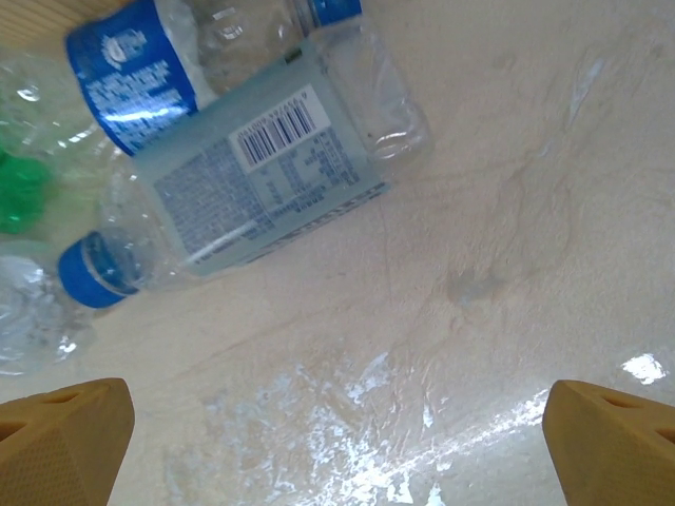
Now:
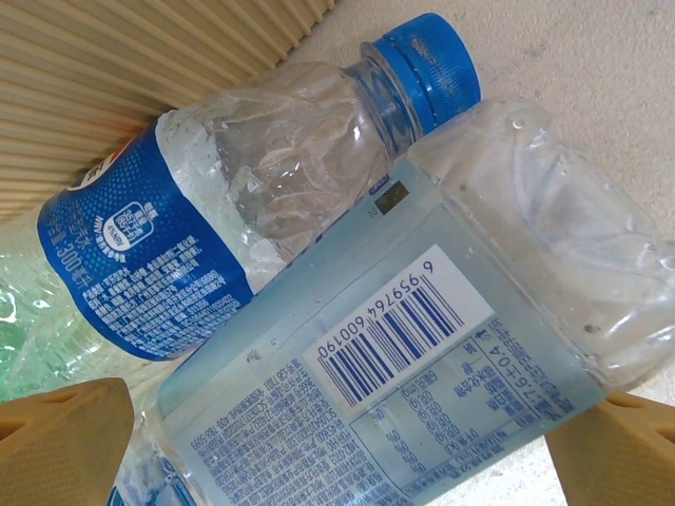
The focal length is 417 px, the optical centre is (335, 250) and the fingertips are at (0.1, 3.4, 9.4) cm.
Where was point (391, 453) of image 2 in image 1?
[267, 193]
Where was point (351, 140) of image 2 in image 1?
[274, 19]
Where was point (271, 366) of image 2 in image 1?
[210, 141]
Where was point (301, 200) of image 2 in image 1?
[240, 56]
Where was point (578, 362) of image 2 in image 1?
[363, 153]
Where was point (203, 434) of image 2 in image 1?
[161, 179]
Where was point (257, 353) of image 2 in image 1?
[201, 131]
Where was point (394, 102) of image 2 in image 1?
[306, 5]
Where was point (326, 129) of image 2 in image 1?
[260, 11]
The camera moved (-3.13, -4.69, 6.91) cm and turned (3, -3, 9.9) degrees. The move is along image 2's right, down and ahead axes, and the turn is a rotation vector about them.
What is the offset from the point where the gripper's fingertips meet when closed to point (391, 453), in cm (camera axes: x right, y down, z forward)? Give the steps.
Match in image 1: (267, 193)
Lens distortion: small
Without the rotation = (267, 193) rotated by (-3, 3, -9.9) degrees = (283, 226)
Disparity in y = 226 - 453 = -227 px
Pixels from centre = 226 - 250 = -24 px
Depth = (focal length * move down - pixels from centre * move ahead) / disparity = (417 * (-4.69) - (-24) * 6.91) / (-227) = (-1955.73 - (-165.84)) / (-227) = -1789.89 / (-227) = 7.9 cm
Right of the camera = (x - centre x) * depth / focal length = (391 - 335) * 7.9 / 417 = 1.1 cm
Down from the camera = (y - centre y) * depth / focal length = (453 - 250) * 7.9 / 417 = 3.8 cm
From the fingertips = (right, down, depth) - fingertips = (1.1, 3.8, 7.9) - (0.1, 3.4, 9.4) = (1.0, 0.4, -1.5) cm
Would the fingertips close on that exact spot? yes
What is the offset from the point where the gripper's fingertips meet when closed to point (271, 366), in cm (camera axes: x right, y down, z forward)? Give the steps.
Match in image 1: (210, 141)
Lens distortion: small
Without the rotation = (210, 141) rotated by (-3, 3, -9.9) degrees = (220, 186)
Disparity in y = 186 - 366 = -180 px
Pixels from centre = 186 - 250 = -64 px
Depth = (focal length * move down - pixels from centre * move ahead) / disparity = (417 * (-4.69) - (-64) * 6.91) / (-180) = (-1955.73 - (-442.24)) / (-180) = -1513.49 / (-180) = 8.4 cm
Right of the camera = (x - centre x) * depth / focal length = (271 - 335) * 8.4 / 417 = -1.3 cm
Down from the camera = (y - centre y) * depth / focal length = (366 - 250) * 8.4 / 417 = 2.3 cm
From the fingertips = (right, down, depth) - fingertips = (-1.3, 2.3, 8.4) - (0.1, 3.4, 9.4) = (-1.4, -1.1, -1.0) cm
Would the fingertips close on that exact spot? maybe
